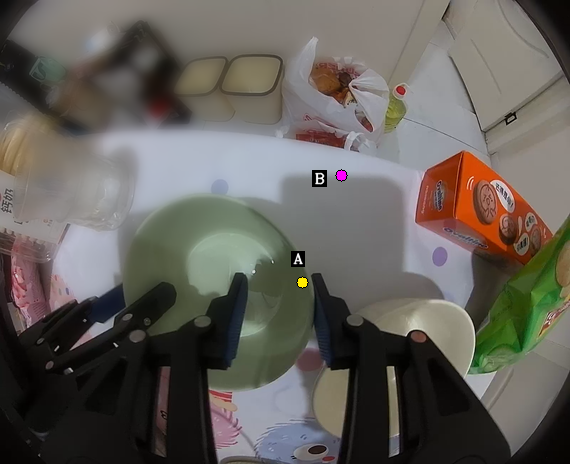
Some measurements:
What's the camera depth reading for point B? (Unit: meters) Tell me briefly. Somewhere near 0.160 meters.
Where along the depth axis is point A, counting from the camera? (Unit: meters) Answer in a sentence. Point A sits about 0.111 meters away.
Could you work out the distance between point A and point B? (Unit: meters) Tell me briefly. 0.091 meters
